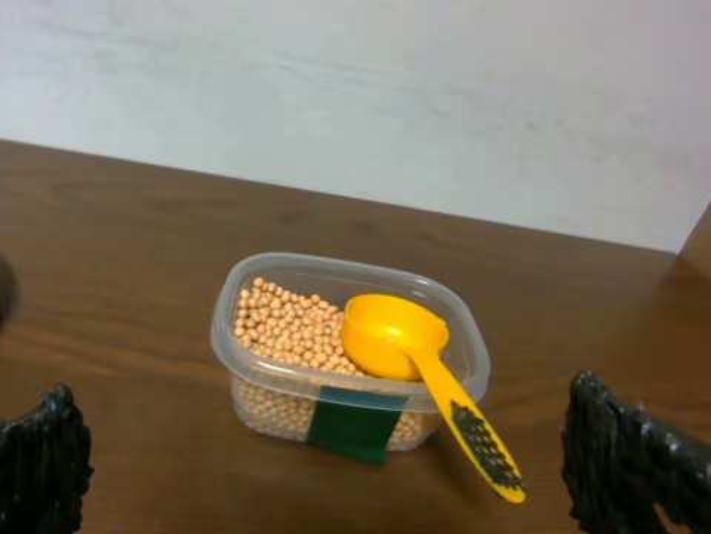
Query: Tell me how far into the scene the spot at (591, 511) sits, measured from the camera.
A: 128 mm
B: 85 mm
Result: B
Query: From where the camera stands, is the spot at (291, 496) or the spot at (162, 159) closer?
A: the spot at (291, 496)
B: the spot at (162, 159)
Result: A
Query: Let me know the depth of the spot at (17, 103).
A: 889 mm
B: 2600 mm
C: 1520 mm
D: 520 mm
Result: D
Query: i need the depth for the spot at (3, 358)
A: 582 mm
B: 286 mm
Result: B
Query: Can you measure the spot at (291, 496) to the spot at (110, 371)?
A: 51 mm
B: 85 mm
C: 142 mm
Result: C
